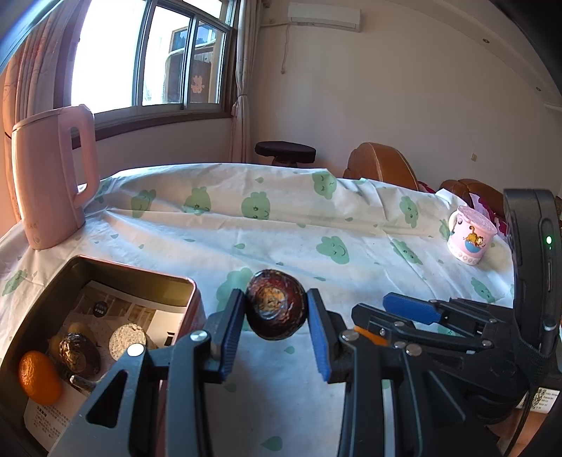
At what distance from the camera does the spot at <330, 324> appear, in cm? ~8.6 centimetres
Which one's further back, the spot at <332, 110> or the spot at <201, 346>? the spot at <332, 110>
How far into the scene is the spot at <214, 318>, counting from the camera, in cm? ~9.2 centimetres
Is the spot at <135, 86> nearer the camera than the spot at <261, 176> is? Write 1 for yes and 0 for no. 0
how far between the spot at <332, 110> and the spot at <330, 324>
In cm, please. ~244.3 centimetres
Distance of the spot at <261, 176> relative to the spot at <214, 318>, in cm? ~28.6 centimetres
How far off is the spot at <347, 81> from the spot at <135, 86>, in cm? ~200.3 centimetres
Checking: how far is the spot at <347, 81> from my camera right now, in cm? ~174.0 centimetres
